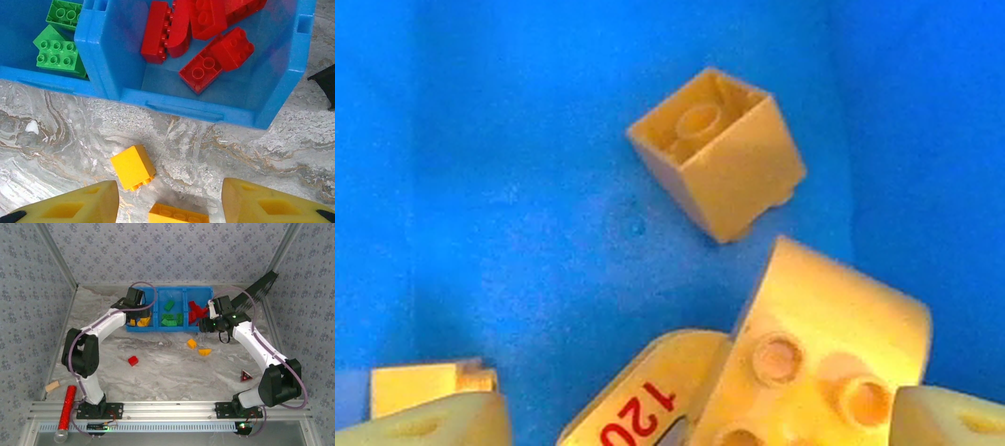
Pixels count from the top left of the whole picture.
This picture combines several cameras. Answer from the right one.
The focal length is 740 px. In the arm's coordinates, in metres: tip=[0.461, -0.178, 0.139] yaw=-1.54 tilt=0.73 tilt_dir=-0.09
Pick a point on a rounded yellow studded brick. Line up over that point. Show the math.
Rounded yellow studded brick: at (801, 437)
Where the gripper would land: (662, 401)
Offset right in the picture: about 0.021 m
Offset up in the picture: about -0.005 m
Picture right, in the arm's axes = (cos(yaw), sin(yaw)) = (cos(-1.54), sin(-1.54)) = (0.031, -1.000)
Picture up, in the arm's axes = (-sin(yaw), cos(yaw)) = (1.000, 0.031)
Move = offset right * picture right + offset up * picture up = 0.021 * (0.031, -1.000) + (-0.005) * (1.000, 0.031) = (-0.004, -0.021) m
Target = tip + move = (0.461, -0.178) + (-0.004, -0.021) = (0.457, -0.199) m
Distance to move = sqrt((-0.004)^2 + (-0.021)^2) = 0.021 m
Lined up before moving (within 0.02 m)? 0.021 >= 0.02, so no
